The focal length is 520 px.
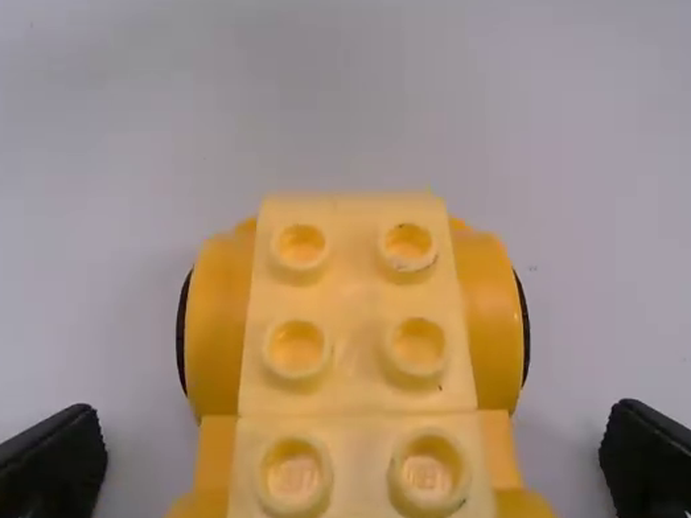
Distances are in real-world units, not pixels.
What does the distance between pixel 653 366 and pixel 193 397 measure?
9.7 centimetres

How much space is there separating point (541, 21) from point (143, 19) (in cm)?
14.5

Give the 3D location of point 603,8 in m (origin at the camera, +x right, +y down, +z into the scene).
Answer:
(0.098, -0.095, 0.191)

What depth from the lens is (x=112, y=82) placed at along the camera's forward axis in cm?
16.4

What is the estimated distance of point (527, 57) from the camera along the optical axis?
17.3cm

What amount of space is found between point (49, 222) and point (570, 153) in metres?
0.144

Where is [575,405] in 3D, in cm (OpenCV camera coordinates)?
(4.8, 3.1, 10.8)

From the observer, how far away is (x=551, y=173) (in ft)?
0.472

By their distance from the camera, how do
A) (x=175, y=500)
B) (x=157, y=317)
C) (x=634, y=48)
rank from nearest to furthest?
1. (x=175, y=500)
2. (x=157, y=317)
3. (x=634, y=48)

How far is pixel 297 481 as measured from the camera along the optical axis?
0.063m

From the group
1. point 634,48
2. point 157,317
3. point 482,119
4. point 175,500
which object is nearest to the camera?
point 175,500

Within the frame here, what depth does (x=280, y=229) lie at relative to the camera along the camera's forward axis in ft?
0.273

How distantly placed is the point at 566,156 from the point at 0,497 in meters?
0.148

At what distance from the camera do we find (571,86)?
6.49 inches

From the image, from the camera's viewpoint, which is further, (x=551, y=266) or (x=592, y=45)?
(x=592, y=45)

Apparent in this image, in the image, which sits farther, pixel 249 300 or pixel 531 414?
pixel 531 414

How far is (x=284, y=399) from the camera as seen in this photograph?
0.226 feet

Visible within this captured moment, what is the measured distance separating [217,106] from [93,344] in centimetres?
8.0

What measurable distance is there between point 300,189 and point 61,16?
12.3 centimetres

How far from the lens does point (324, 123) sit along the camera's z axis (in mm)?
154

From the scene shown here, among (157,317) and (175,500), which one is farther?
(157,317)

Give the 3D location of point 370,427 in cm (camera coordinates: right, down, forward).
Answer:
(0.3, 2.2, 6.7)

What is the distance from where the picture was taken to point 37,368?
11.2 centimetres
